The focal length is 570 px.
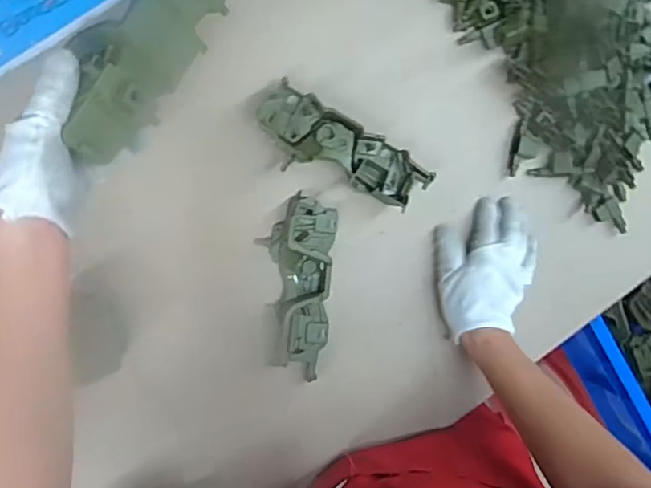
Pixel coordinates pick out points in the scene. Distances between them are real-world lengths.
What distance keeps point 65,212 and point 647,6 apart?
646 millimetres

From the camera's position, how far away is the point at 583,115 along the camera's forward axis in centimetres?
60.4

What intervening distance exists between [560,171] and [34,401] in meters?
0.552

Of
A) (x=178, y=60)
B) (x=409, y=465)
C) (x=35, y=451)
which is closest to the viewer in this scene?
(x=35, y=451)

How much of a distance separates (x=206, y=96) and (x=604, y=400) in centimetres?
72.5

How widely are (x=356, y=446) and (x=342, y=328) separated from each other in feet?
0.410

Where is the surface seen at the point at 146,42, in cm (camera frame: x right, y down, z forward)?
(-13.5, -15.2, 43.0)

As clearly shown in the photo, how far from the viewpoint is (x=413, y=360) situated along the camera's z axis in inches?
24.47

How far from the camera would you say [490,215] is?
0.619m

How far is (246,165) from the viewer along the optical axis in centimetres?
61.9

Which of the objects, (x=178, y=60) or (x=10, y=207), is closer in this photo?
(x=10, y=207)

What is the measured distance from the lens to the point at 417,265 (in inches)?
24.75

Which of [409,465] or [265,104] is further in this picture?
[265,104]

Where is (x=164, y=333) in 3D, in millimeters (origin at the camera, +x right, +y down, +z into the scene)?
(-170, 95, 602)

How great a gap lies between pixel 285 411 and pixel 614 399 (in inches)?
21.11

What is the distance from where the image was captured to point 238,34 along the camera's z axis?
1.967 ft

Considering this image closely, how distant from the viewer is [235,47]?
23.69 inches

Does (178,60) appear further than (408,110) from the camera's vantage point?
No

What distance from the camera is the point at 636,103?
61.6 centimetres

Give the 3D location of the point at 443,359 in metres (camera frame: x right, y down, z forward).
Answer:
(0.130, 0.127, 0.621)

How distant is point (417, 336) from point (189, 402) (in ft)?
0.834

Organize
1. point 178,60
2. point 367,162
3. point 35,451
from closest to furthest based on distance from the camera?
1. point 35,451
2. point 178,60
3. point 367,162

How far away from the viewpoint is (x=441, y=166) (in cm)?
64.1
